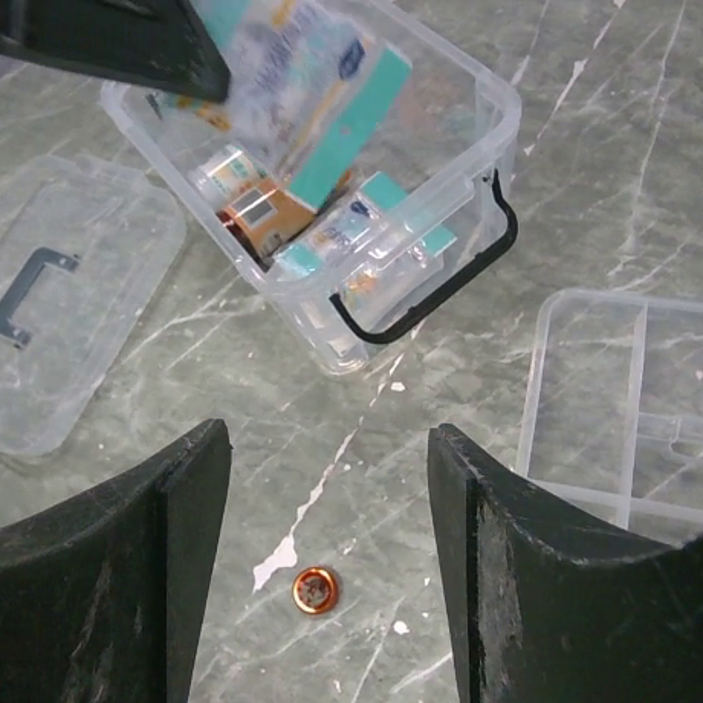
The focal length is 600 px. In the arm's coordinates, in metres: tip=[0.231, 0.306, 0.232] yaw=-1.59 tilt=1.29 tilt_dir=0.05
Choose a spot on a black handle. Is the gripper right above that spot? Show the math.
Black handle: pixel (419, 312)
Going straight down, the gripper lands at: (431, 537)
Offset right in the image ≈ 0.006 m
Offset up in the image ≈ 0.107 m
Image right, in the arm's axes = (cos(yaw), sin(yaw)) = (cos(-1.59), sin(-1.59)) = (-0.019, -1.000)
Image up, in the arm's axes = (-sin(yaw), cos(yaw)) = (1.000, -0.019)
Move = offset right × image right + offset up × image up = 0.006 × (-0.019, -1.000) + 0.107 × (1.000, -0.019) = (0.107, -0.008) m
Goal = tip + move = (0.231, 0.306) + (0.107, -0.008) = (0.338, 0.298) m
Distance to move = √(0.107² + (-0.008)²) = 0.107 m
Lined up (within 0.02 m)? 0.107 ≥ 0.02, so no
